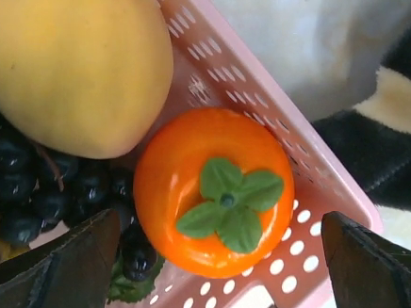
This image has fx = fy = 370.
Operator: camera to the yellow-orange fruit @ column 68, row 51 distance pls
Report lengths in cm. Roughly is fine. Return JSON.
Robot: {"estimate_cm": 13}
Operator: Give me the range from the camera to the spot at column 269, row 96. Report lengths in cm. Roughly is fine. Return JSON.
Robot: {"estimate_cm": 14}
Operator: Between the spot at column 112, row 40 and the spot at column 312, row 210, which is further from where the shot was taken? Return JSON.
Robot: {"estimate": "spot at column 312, row 210"}
